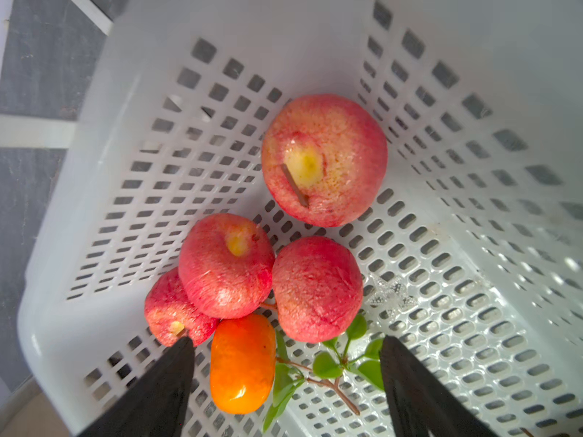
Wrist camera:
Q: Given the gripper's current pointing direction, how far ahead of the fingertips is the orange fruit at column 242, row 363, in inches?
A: Something like 1.4 in.
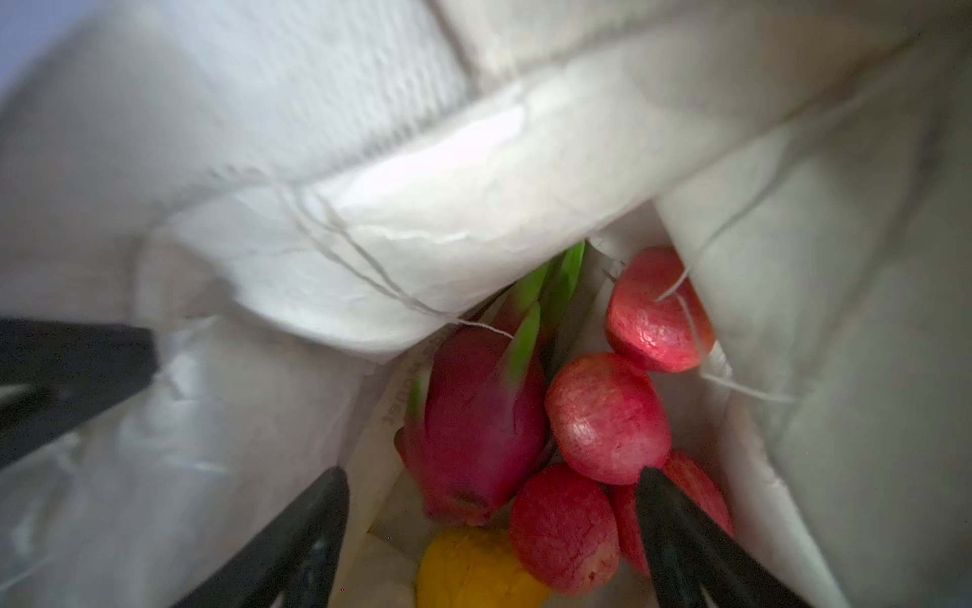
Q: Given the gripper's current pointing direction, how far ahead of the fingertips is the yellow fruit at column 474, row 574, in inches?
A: Something like 1.7 in.
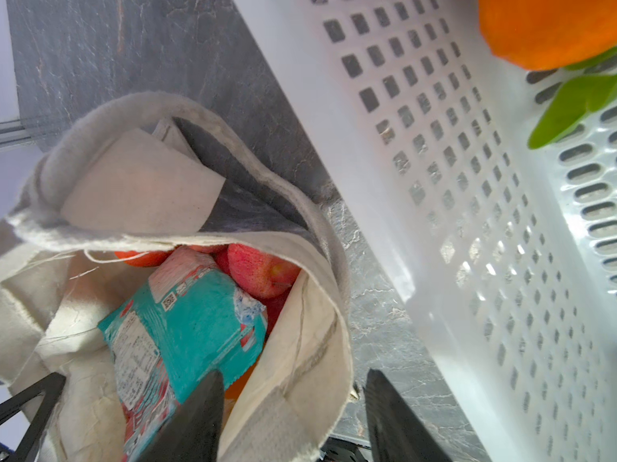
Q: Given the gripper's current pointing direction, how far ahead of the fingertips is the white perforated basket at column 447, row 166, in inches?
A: Something like 1.4 in.
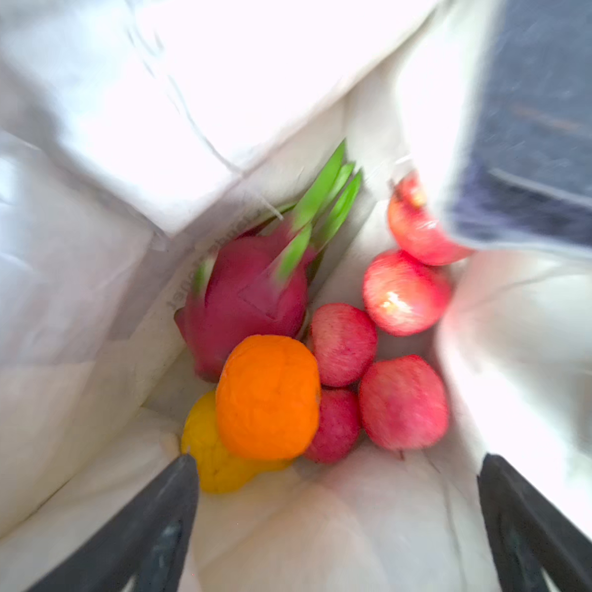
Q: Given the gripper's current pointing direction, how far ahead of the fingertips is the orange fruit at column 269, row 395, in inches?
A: Something like 2.8 in.
